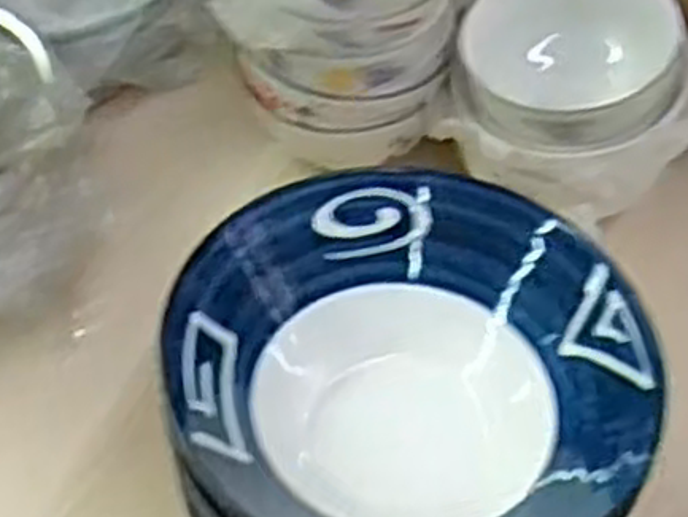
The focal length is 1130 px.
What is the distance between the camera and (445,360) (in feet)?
1.62

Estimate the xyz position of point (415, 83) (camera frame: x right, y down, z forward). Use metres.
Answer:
(0.039, -0.096, 0.619)

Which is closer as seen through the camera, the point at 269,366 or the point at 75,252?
the point at 269,366

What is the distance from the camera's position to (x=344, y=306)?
0.50 metres

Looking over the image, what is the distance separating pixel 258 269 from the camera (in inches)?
19.56

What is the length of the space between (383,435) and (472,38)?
0.761ft

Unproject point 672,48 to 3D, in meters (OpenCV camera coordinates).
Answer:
(0.169, -0.108, 0.585)

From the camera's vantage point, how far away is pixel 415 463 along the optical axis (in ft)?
1.62

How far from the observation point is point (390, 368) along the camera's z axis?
0.50 m

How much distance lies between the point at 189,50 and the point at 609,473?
16.45 inches

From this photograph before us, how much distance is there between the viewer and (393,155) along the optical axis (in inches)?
26.06

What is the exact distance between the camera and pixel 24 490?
57.9cm

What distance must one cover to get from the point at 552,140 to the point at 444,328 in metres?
0.14

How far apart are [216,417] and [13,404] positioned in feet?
0.68

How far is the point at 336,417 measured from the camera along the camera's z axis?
1.630 ft

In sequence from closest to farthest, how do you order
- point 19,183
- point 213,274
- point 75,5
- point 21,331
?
point 213,274
point 19,183
point 21,331
point 75,5

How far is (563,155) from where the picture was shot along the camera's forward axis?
583 mm

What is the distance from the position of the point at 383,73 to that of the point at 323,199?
4.97 inches

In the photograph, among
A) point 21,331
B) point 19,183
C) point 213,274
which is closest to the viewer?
point 213,274

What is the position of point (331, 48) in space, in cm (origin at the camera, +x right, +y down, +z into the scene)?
(-0.7, -10.9, 58.3)

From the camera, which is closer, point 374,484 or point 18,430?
point 374,484

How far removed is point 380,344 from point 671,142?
0.20 metres

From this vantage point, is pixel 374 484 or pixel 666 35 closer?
pixel 374 484
